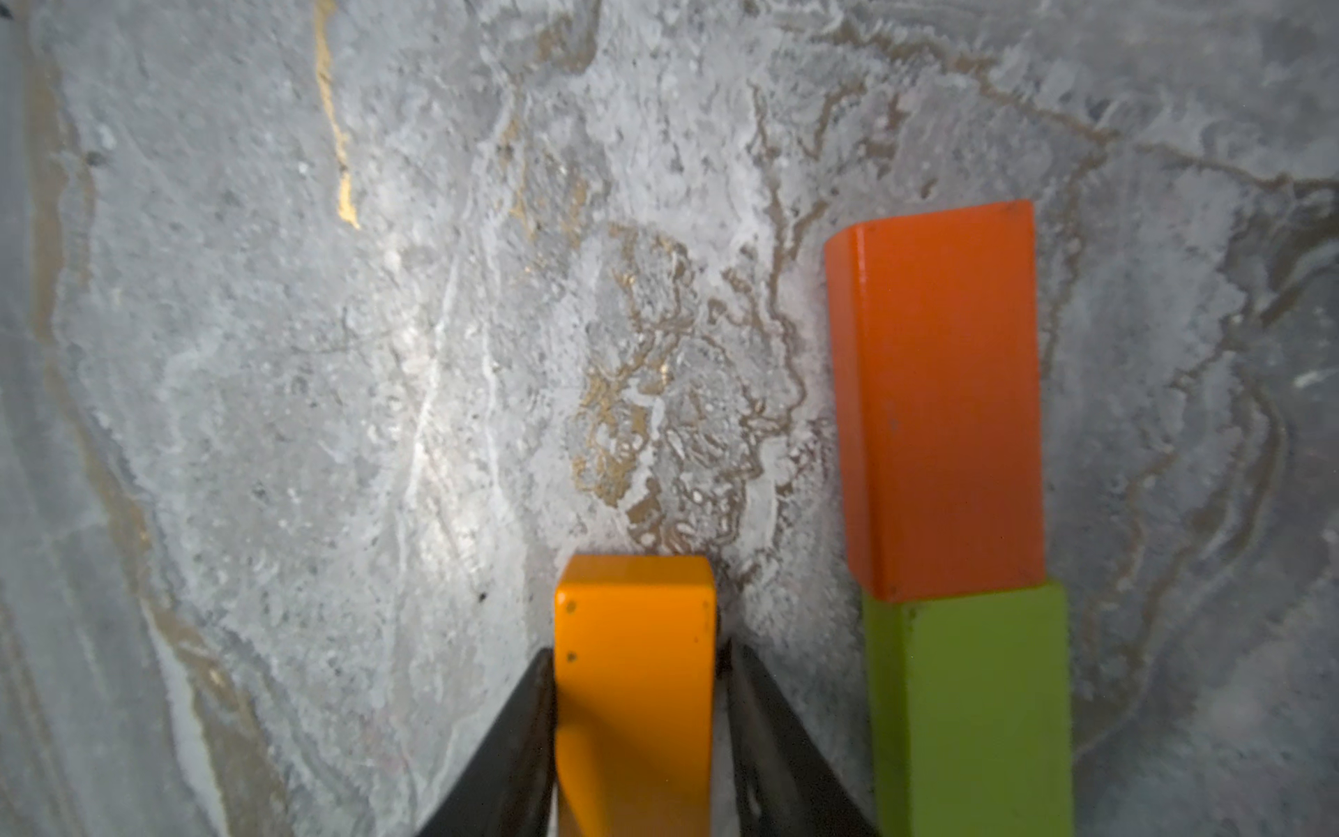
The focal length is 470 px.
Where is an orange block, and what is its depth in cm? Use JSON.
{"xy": [932, 280], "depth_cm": 7.4}
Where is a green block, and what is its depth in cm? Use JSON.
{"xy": [969, 658], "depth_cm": 8.0}
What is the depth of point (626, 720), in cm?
8.0
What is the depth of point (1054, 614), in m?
0.08
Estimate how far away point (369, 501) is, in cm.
9.2
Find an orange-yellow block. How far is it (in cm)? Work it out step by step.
Pixel: (634, 605)
Endpoints: (556, 696), (711, 696)
Apparent span = 711 - 556 = 155 px
True span ≈ 2.7 cm
Depth = focal length * true span / apparent span = 470 * 2.7 / 155 = 8.2 cm
